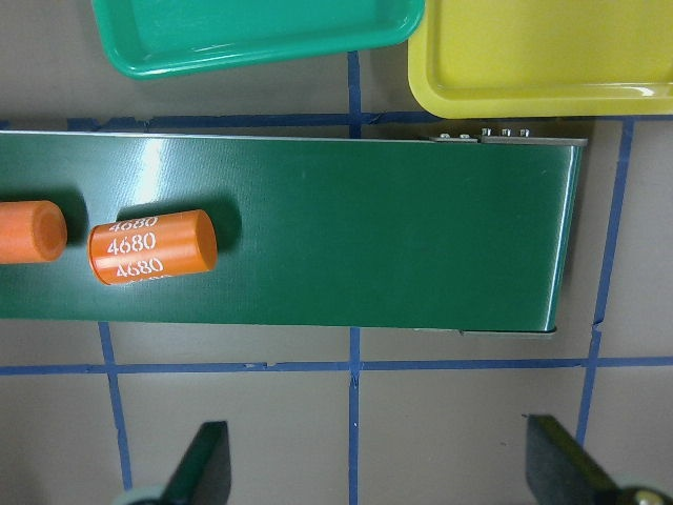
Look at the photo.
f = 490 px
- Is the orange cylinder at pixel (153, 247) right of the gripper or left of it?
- left
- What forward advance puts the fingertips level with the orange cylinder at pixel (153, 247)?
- 19.8cm
